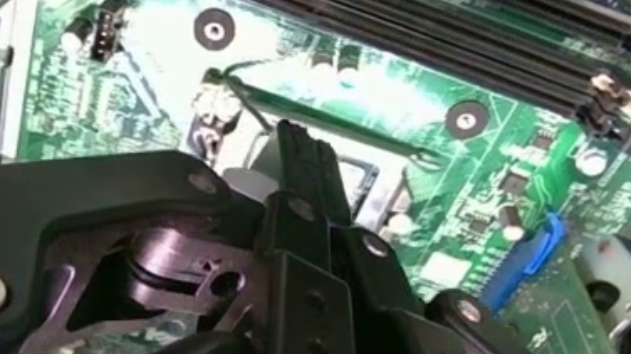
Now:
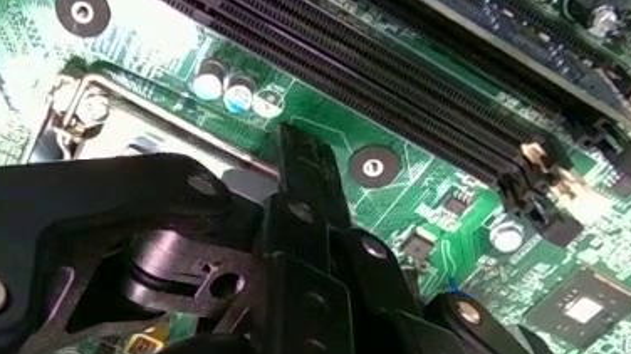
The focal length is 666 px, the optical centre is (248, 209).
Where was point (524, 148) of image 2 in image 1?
[594, 80]
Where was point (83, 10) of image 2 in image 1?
[214, 30]
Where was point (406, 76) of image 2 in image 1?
[484, 37]
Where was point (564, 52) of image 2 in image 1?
out of view
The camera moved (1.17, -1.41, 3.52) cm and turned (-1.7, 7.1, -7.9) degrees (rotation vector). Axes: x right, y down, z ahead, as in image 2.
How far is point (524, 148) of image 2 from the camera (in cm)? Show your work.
Same point in image 1: (594, 80)
Lens distortion: small
Corrected for the turn = (594, 80) rotated by (1.7, -7.1, 7.9) degrees = (511, 108)
Parallax in y = 108 − 148 = -40 px
Pixels from centre = 108 − 209 = -101 px
Depth = (focal length × move down − pixels from centre × move ahead) ÷ parallax = (666 × (-1.41) − (-101) × 3.52) ÷ (-40) = (-939.06 − (-355.52)) ÷ (-40) = -583.54 ÷ (-40) = 14.6 cm
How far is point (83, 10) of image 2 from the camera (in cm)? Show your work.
Same point in image 1: (214, 30)
Lens distortion: small
Corrected for the turn = (214, 30) rotated by (1.7, -7.1, 7.9) degrees = (157, -2)
Parallax in x = 157 − 83 = 74 px
Pixels from centre = 157 − 248 = -91 px
Depth = (focal length × move right − pixels from centre × move ahead) ÷ parallax = (666 × 1.17 − (-91) × 3.52) ÷ 74 = (779.22 − (-320.32)) ÷ 74 = 1099.54 ÷ 74 = 14.9 cm
